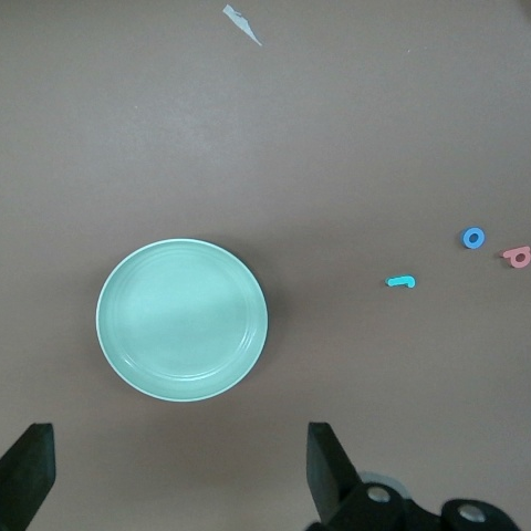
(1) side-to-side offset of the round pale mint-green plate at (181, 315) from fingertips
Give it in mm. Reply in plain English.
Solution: The left-right offset of the round pale mint-green plate at (181, 315) with respect to the end effector is 23 millimeters left.
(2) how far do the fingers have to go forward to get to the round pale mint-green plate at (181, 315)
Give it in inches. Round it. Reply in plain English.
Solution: To be level with the round pale mint-green plate at (181, 315), the gripper must still advance 14 inches.
